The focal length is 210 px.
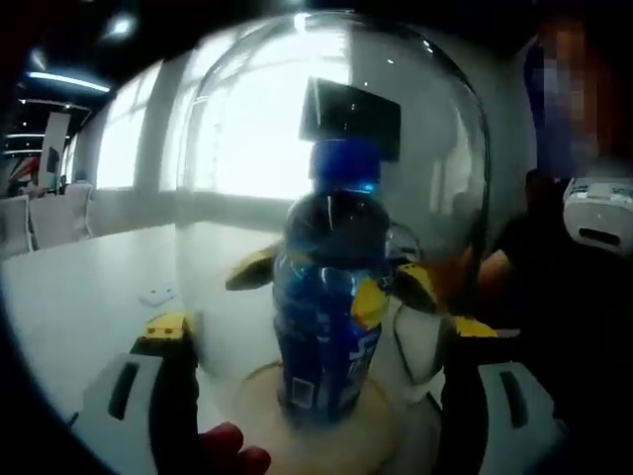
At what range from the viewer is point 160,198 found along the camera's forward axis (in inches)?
66.53

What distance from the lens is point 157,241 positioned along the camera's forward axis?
0.59m

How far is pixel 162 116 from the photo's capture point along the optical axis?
5.354 feet

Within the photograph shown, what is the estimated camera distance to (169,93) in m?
1.59

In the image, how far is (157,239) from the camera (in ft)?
2.02
